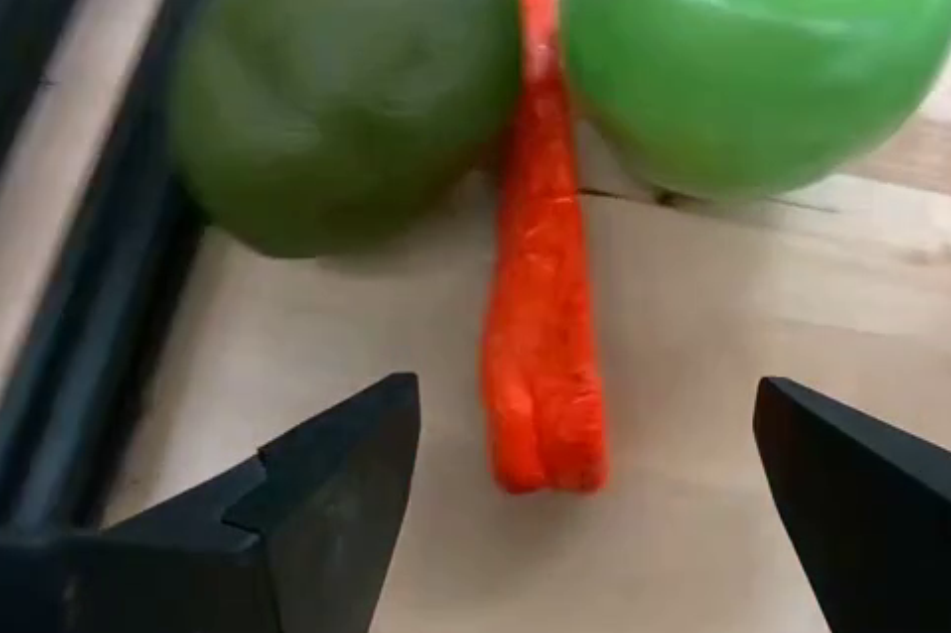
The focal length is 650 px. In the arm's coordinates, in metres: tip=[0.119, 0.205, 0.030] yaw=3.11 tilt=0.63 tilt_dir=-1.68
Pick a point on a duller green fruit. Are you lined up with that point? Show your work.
Duller green fruit: pixel (346, 102)
Going straight down, the gripper lands at: (581, 422)
Offset right in the image: about -0.047 m
Offset up in the image: about 0.058 m
Image right, in the arm's axes = (cos(yaw), sin(yaw)) = (cos(3.11), sin(3.11)) = (-1.000, 0.032)
Image up, in the arm's axes = (-sin(yaw), cos(yaw)) = (-0.032, -1.000)
Move = offset right * image right + offset up * image up = -0.047 * (-1.000, 0.032) + 0.058 * (-0.032, -1.000) = (0.045, -0.060) m
Target = tip + move = (0.119, 0.205) + (0.045, -0.060) = (0.164, 0.145) m
Length of the move = sqrt(0.045^2 + (-0.060)^2) = 0.075 m
Lined up (within 0.02 m)? 0.075 >= 0.02, so no
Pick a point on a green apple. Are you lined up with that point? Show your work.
Green apple: pixel (761, 52)
Going straight down, the gripper lands at: (581, 422)
Offset right in the image: about 0.030 m
Offset up in the image: about 0.064 m
Image right, in the arm's axes = (cos(yaw), sin(yaw)) = (cos(3.11), sin(3.11)) = (-1.000, 0.032)
Image up, in the arm's axes = (-sin(yaw), cos(yaw)) = (-0.032, -1.000)
Move = offset right * image right + offset up * image up = 0.030 * (-1.000, 0.032) + 0.064 * (-0.032, -1.000) = (-0.032, -0.063) m
Target = tip + move = (0.119, 0.205) + (-0.032, -0.063) = (0.087, 0.142) m
Length of the move = sqrt((-0.032)^2 + (-0.063)^2) = 0.071 m
Lined up (within 0.02 m)? 0.071 >= 0.02, so no
